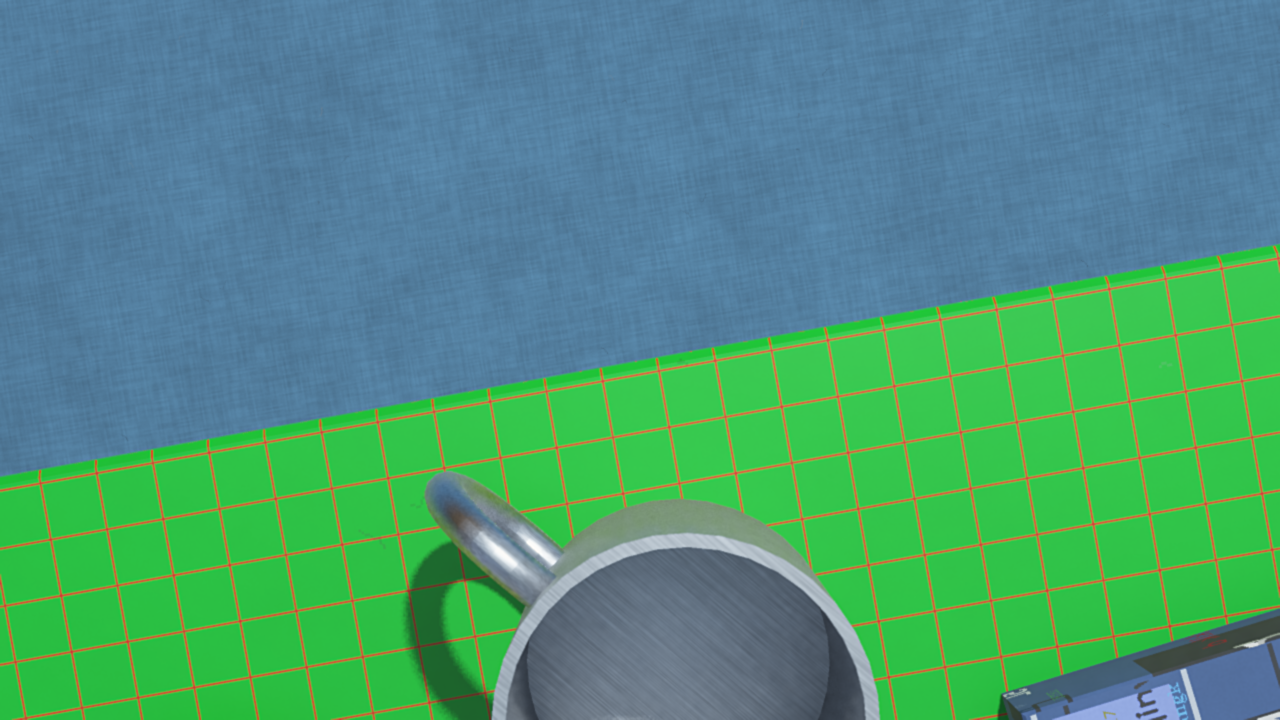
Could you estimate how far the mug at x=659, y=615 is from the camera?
66.8 cm
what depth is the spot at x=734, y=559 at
66.8 cm
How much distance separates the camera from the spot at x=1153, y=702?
63.6 cm
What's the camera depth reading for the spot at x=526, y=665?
66.4 cm
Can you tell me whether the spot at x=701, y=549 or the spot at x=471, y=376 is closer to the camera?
the spot at x=701, y=549
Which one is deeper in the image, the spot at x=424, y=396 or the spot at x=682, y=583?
the spot at x=424, y=396
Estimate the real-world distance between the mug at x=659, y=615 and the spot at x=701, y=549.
2.1 cm
